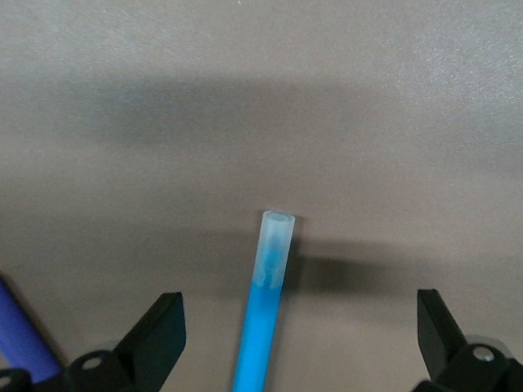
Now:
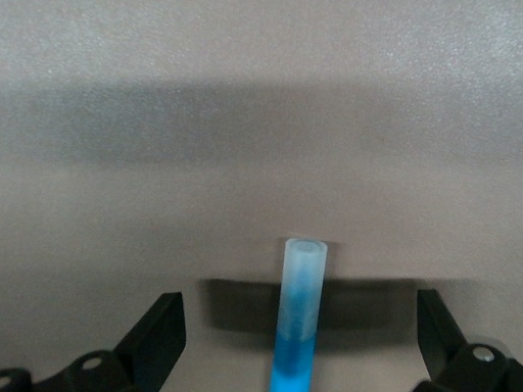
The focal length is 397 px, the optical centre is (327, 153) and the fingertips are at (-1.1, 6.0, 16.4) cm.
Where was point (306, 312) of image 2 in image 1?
[275, 267]
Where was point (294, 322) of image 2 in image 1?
[265, 274]
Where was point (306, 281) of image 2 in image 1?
[277, 243]
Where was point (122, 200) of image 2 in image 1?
[139, 172]
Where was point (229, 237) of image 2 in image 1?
[220, 206]
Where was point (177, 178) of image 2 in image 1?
[182, 157]
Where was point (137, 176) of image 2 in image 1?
[152, 153]
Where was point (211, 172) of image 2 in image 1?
[210, 154]
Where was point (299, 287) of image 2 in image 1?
[271, 248]
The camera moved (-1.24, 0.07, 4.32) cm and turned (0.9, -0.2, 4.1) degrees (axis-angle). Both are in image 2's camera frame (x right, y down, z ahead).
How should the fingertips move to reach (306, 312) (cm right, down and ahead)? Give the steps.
In image 1: (275, 267)
Lens distortion: small
With the camera's turn undone = (275, 267) rotated by (-0.9, 0.2, -4.1) degrees = (285, 277)
Parallax in y = 277 - 312 = -35 px
Pixels from centre = 277 - 153 = 124 px
Depth = (focal length * move down - pixels from centre * move ahead) / parallax = (397 * 0.07 - 124 * 4.32) / (-35) = (27.79 - 535.68) / (-35) = -507.89 / (-35) = 14.5 cm
Right of the camera = (x - centre x) * depth / focal length = (306 - 327) * 14.5 / 397 = -0.8 cm
Down from the camera = (y - centre y) * depth / focal length = (312 - 153) * 14.5 / 397 = 5.8 cm
From the fingertips = (right, down, depth) - fingertips = (-0.8, 5.8, 14.5) - (-1.1, 6.0, 16.4) = (0.3, -0.2, -1.9) cm
Between the fingers? yes
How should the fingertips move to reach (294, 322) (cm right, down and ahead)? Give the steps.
In image 1: (265, 274)
Lens distortion: small
With the camera's turn undone = (265, 274) rotated by (-0.9, 0.2, -4.1) degrees = (275, 285)
Parallax in y = 285 - 322 = -37 px
Pixels from centre = 285 - 153 = 132 px
Depth = (focal length * move down - pixels from centre * move ahead) / parallax = (397 * 0.07 - 132 * 4.32) / (-37) = (27.79 - 570.24) / (-37) = -542.45 / (-37) = 14.7 cm
Right of the camera = (x - centre x) * depth / focal length = (294 - 327) * 14.7 / 397 = -1.2 cm
Down from the camera = (y - centre y) * depth / focal length = (322 - 153) * 14.7 / 397 = 6.3 cm
From the fingertips = (right, down, depth) - fingertips = (-1.2, 6.3, 14.7) - (-1.1, 6.0, 16.4) = (-0.1, 0.3, -1.7) cm
Between the fingers? yes
